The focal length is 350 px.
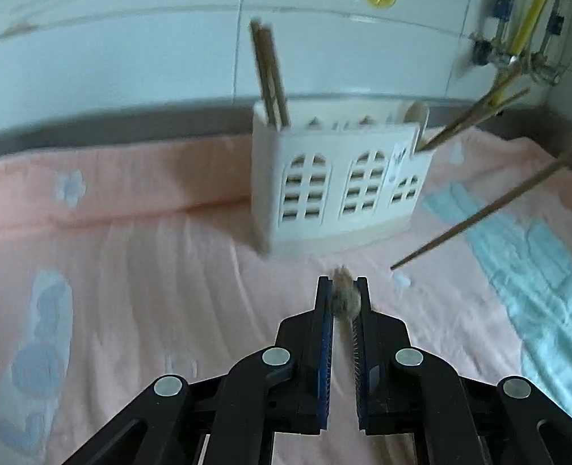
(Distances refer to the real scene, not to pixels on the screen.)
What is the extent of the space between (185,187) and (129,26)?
7.51 inches

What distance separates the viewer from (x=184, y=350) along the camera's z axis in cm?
26.7

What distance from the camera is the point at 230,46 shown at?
349 mm

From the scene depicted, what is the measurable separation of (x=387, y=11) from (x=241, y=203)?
30.5 centimetres

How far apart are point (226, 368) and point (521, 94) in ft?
2.067

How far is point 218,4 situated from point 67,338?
35.7cm

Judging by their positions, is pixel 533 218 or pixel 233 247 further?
pixel 533 218

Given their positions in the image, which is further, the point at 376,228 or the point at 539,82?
the point at 539,82

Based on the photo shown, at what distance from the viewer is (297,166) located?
0.293 m

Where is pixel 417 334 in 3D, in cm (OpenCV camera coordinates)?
(11.4, 9.4, 28.8)

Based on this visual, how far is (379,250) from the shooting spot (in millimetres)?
375

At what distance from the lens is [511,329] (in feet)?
0.943

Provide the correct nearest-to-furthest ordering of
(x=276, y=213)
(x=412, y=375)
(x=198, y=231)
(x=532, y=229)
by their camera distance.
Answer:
(x=412, y=375), (x=276, y=213), (x=198, y=231), (x=532, y=229)

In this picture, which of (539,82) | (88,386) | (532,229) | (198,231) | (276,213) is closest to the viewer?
(88,386)

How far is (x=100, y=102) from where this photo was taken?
33.8cm

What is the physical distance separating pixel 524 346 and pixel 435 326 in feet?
0.324

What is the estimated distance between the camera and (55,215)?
0.350 m

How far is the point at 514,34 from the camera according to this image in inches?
16.79

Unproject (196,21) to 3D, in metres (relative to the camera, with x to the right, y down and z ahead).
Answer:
(-0.105, -0.220, 0.317)

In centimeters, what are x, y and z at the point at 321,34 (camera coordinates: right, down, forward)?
(3.6, -23.4, 36.8)

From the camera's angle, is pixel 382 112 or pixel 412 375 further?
pixel 382 112

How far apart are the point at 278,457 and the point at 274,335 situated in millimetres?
106

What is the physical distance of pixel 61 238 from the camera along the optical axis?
1.130 feet
